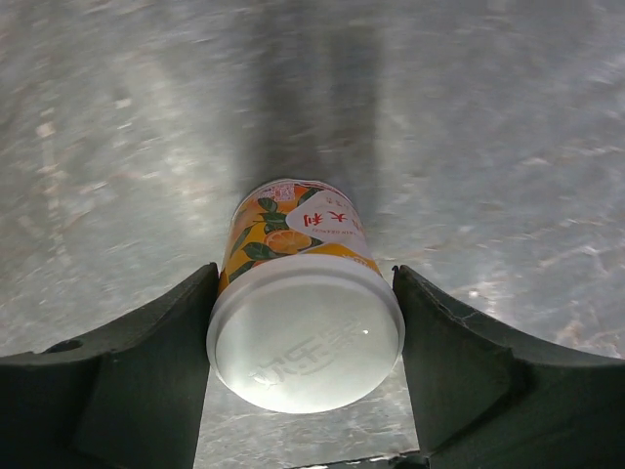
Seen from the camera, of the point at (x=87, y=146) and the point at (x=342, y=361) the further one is the point at (x=87, y=146).
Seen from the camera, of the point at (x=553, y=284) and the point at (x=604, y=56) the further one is the point at (x=553, y=284).
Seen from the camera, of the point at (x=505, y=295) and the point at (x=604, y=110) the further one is the point at (x=505, y=295).
